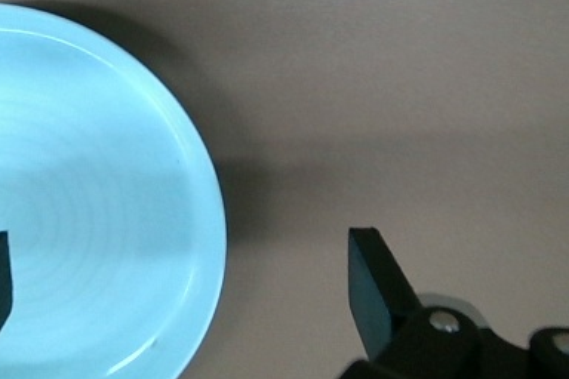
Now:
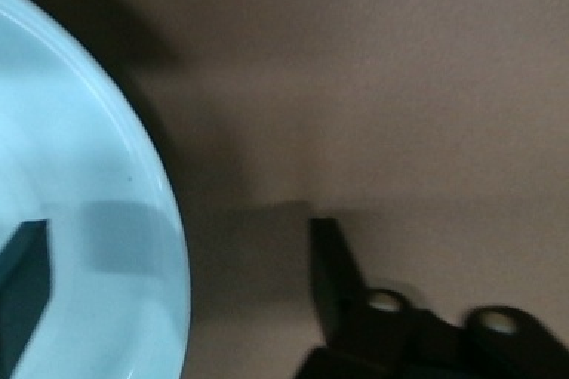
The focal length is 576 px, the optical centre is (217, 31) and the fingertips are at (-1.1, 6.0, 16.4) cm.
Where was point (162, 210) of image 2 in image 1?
[202, 174]
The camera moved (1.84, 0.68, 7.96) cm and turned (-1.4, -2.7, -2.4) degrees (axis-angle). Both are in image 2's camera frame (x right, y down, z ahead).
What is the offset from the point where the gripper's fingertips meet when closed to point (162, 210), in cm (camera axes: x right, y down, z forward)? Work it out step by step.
Match in image 1: (202, 174)
Lens distortion: small
Without the rotation = (202, 174) rotated by (1.4, 2.7, 2.4) degrees = (224, 159)
Shift in x = 224 - 162 = 62 px
Pixels from centre = 224 - 217 = 7 px
Depth = (focal length * move right - pixels from centre * move ahead) / shift = (576 * 1.84 - 7 * 7.96) / 62 = (1059.84 - 55.72) / 62 = 1004.12 / 62 = 16.2 cm
Right of the camera = (x - centre x) * depth / focal length = (162 - 217) * 16.2 / 576 = -1.5 cm
Down from the camera = (y - centre y) * depth / focal length = (210 - 31) * 16.2 / 576 = 5.0 cm
From the fingertips = (right, down, depth) - fingertips = (-1.5, 5.0, 16.2) - (-1.1, 6.0, 16.4) = (-0.4, -1.0, -0.2) cm
Would closing now pinch that exact spot? yes
